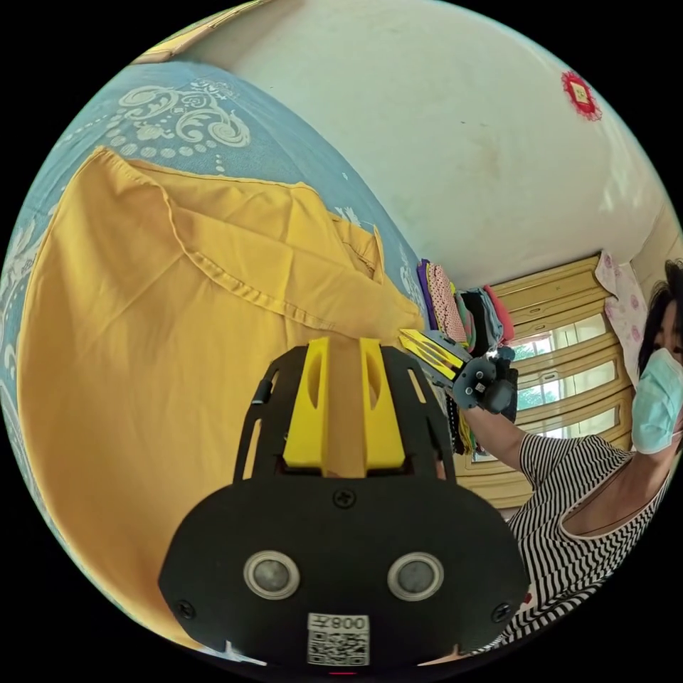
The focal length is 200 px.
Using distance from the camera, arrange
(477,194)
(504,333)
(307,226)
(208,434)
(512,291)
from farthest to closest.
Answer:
(512,291) > (504,333) > (477,194) > (307,226) > (208,434)

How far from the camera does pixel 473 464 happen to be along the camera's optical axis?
5.646 feet

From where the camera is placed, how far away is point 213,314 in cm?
16.4

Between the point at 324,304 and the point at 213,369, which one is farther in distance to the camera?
the point at 324,304

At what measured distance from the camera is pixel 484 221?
95.7 cm

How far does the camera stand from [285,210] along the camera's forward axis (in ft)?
0.772

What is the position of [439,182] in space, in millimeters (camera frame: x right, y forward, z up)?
(482, 728, 831)

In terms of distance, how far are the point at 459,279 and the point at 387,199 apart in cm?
121.7

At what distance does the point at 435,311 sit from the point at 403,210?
1.963 feet

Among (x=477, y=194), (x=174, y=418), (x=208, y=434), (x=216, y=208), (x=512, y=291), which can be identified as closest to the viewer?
(x=174, y=418)

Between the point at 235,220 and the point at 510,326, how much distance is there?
6.030 ft

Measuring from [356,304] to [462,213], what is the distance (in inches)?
47.25

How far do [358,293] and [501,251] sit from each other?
1756 millimetres

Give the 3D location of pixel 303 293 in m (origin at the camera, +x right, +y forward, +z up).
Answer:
(-0.049, 0.239, 0.068)

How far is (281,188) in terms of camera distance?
0.239m

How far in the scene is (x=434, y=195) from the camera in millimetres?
811

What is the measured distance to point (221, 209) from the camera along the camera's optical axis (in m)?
0.172

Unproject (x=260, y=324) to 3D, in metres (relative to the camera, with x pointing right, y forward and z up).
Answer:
(-0.090, 0.205, 0.026)

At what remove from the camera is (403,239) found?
42.29 inches

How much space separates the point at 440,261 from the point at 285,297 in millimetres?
1573

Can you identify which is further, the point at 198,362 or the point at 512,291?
the point at 512,291

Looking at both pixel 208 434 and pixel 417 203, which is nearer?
pixel 208 434

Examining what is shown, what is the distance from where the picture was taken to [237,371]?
6.89 inches
